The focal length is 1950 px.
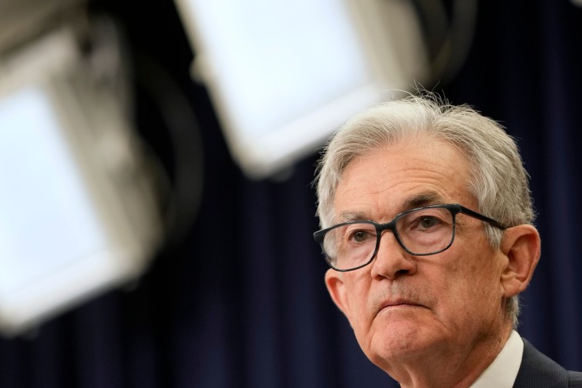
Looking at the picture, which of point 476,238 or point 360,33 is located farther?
point 360,33

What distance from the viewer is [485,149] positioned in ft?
10.3

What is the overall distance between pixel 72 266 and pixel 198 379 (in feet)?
1.90

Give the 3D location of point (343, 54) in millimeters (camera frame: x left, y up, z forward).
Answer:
(-146, 384, 5373)

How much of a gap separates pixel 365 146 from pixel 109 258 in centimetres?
340

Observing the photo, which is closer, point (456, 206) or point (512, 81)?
point (456, 206)

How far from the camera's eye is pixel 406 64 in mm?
5443

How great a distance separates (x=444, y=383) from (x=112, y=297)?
444 centimetres

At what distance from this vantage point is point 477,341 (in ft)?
9.79

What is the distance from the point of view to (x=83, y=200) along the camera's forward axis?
21.4 feet

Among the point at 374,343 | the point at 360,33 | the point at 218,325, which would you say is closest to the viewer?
the point at 374,343

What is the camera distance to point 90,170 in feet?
21.5

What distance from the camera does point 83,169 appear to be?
652cm

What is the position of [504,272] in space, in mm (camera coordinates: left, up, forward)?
(-341, -126, 3114)

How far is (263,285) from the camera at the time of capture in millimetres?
6429

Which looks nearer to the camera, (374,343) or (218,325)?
(374,343)

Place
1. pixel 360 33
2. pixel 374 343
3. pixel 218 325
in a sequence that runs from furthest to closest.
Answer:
pixel 218 325
pixel 360 33
pixel 374 343

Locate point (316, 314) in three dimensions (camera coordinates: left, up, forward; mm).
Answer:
(-80, -377, 6116)

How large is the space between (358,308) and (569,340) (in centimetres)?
188

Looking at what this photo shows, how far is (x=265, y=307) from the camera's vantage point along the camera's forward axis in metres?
6.41

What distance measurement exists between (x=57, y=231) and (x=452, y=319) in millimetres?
3816

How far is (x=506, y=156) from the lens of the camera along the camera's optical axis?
318cm

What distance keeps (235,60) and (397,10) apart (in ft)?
1.76
